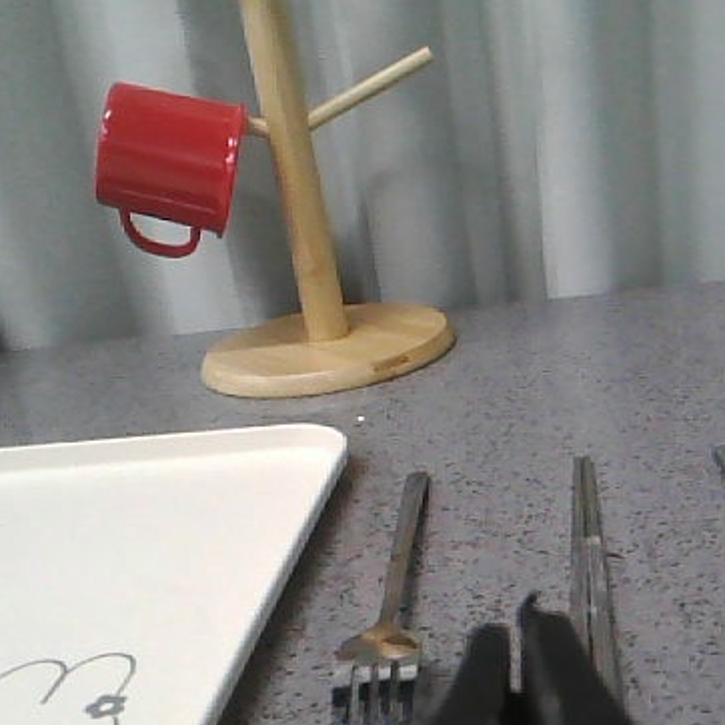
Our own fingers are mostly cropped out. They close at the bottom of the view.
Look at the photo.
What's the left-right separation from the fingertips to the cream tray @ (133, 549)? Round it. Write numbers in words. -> fifteen centimetres left
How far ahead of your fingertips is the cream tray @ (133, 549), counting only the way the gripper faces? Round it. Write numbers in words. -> twenty-four centimetres
